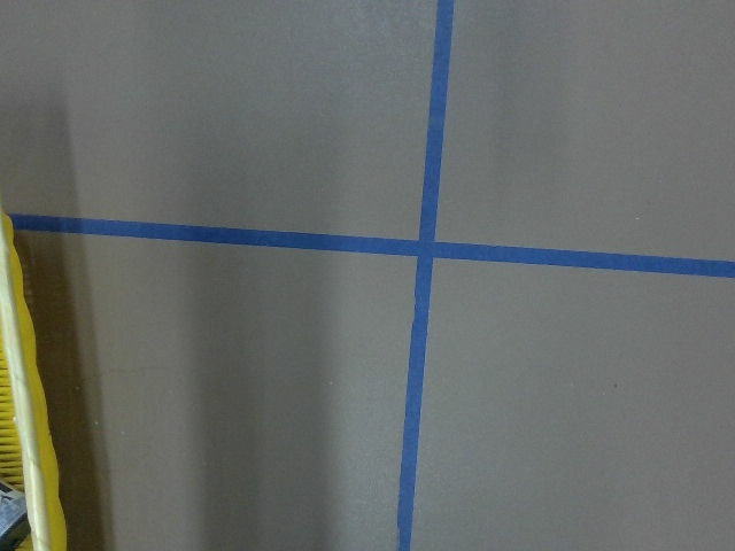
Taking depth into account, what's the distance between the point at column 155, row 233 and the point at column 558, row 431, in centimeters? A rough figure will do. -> 29 cm
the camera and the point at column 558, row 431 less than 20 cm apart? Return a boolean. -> false
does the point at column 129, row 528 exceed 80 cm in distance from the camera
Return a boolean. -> false
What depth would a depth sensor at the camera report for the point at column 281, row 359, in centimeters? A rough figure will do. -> 35 cm
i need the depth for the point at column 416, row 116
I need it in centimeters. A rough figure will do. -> 33 cm
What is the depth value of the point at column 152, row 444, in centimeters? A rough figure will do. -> 35 cm
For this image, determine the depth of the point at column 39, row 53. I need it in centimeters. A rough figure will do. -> 34 cm
